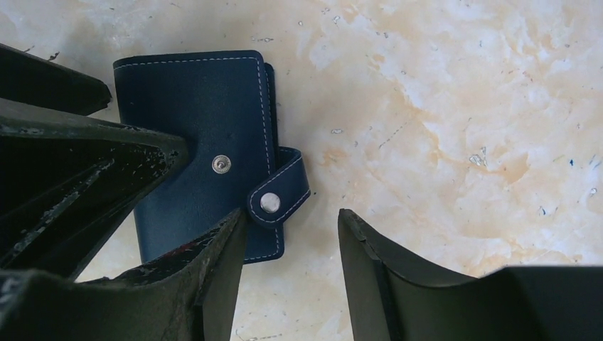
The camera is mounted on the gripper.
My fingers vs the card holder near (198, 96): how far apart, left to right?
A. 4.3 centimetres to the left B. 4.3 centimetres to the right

A

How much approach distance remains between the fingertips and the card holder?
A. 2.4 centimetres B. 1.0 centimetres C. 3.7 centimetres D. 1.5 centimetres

C

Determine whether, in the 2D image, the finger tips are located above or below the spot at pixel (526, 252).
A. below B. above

B

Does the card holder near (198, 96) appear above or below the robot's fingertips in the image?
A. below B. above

B

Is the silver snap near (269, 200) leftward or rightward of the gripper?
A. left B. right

A

